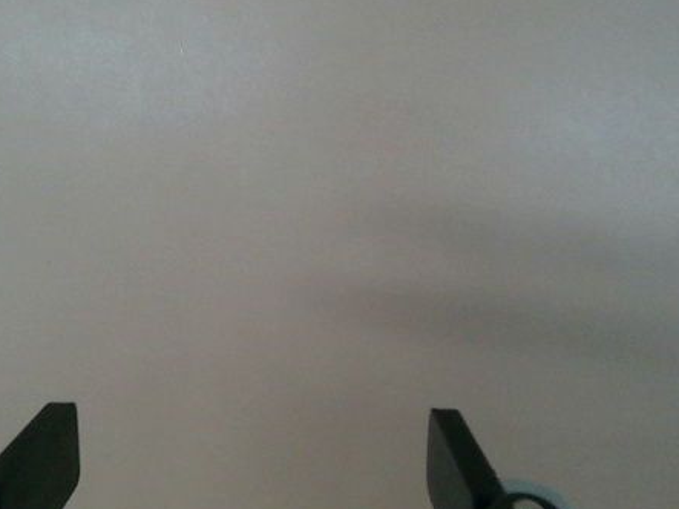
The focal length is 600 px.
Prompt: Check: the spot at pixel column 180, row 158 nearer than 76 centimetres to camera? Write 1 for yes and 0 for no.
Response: 1

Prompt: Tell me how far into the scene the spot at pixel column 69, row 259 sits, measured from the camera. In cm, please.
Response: 59.7

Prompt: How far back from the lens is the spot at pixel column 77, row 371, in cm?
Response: 62.0

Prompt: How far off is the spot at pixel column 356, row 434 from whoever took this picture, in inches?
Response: 25.7

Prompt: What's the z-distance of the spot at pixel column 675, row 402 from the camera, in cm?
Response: 66.7

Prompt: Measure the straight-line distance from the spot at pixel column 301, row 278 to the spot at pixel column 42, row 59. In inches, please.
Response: 13.4

